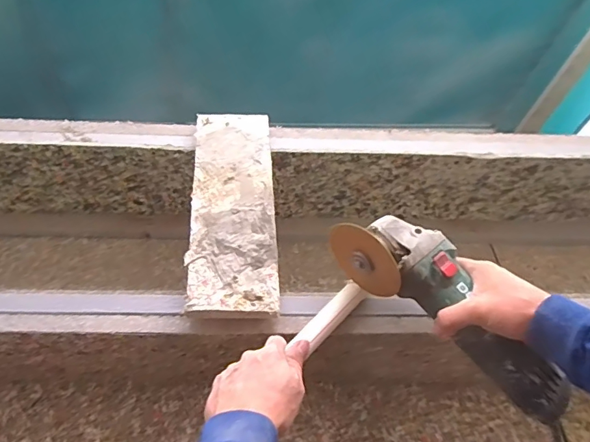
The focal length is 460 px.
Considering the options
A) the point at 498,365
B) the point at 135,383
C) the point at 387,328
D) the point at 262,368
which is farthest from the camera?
the point at 135,383

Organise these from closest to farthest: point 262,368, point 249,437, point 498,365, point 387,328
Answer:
point 249,437 → point 262,368 → point 498,365 → point 387,328

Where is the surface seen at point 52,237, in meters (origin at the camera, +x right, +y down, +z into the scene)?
(-0.443, 0.030, 0.792)

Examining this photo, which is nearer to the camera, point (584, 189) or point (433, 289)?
point (433, 289)

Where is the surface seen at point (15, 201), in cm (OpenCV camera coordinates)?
(-49.1, -3.4, 75.4)

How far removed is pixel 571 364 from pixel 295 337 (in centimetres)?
25.7

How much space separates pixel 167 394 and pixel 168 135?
398mm

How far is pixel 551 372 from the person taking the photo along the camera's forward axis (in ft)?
1.617

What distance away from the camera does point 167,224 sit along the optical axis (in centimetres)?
82.6

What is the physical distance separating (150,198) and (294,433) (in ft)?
1.454

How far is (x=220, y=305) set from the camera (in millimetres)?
521

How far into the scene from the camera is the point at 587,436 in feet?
2.455

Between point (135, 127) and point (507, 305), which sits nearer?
point (507, 305)

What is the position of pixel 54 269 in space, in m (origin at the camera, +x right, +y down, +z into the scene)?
(-0.422, 0.084, 0.762)

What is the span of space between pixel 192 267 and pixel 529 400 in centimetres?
38.0

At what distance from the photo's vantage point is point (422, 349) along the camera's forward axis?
2.077ft

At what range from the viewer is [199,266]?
546mm

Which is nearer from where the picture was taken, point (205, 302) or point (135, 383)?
point (205, 302)

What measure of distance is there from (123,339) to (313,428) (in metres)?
0.317

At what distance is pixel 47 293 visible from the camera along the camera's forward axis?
529 millimetres

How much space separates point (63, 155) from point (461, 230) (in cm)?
69.6

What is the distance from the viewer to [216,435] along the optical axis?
0.390 m

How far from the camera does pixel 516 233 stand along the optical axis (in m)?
0.922
